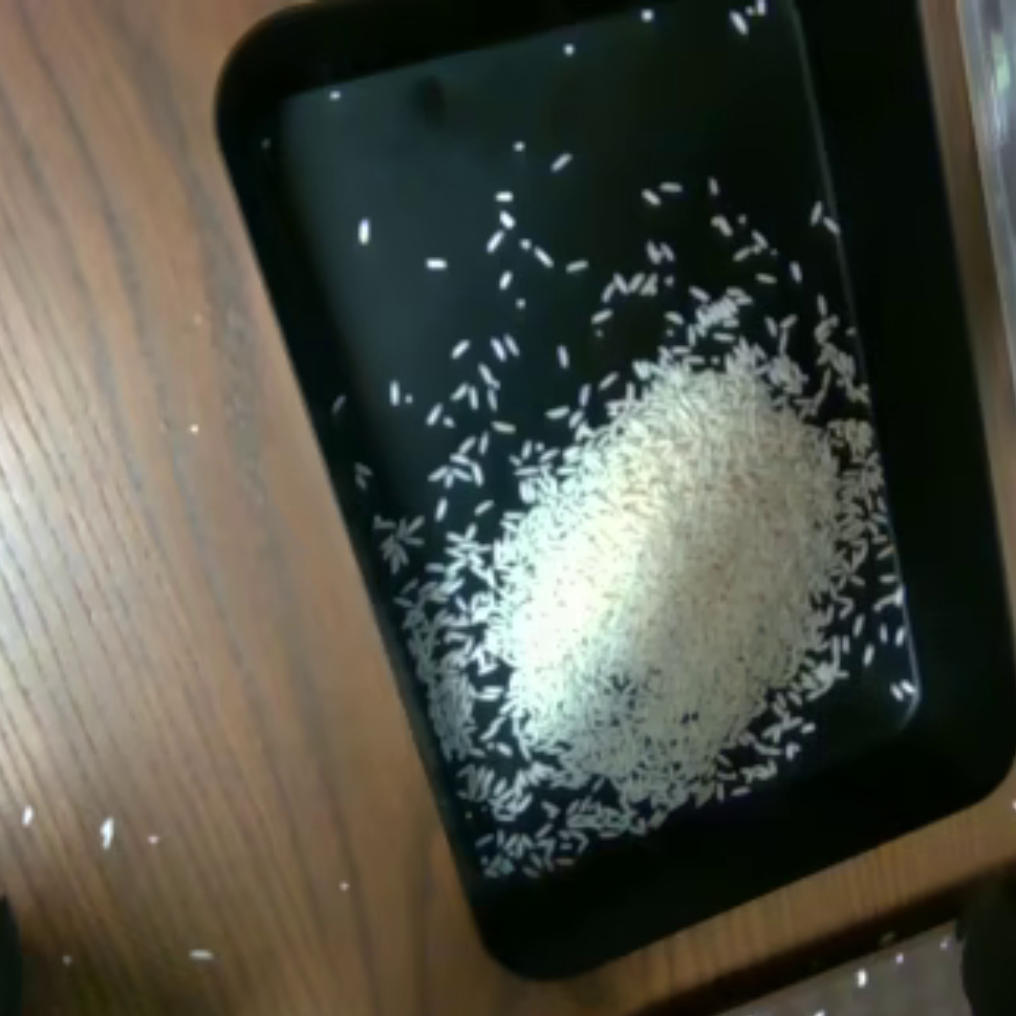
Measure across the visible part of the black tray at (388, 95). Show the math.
Actual size ≈ 18.9 cm
Opposite edges: (347, 519), (959, 318)
Size in the image = √((959 − 347)² + (519 − 318)²) = 644 px
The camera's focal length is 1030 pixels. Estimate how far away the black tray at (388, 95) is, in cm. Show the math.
Depth = focal length × actual size / size in the image = 1030 × 18.9 / 644 = 30.2 cm
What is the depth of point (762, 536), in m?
0.331
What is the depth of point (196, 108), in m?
0.270
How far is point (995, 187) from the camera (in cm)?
32.4
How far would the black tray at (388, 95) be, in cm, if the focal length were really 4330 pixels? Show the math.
Depth = focal length × actual size / size in the image = 4330 × 18.9 / 644 = 127.1 cm
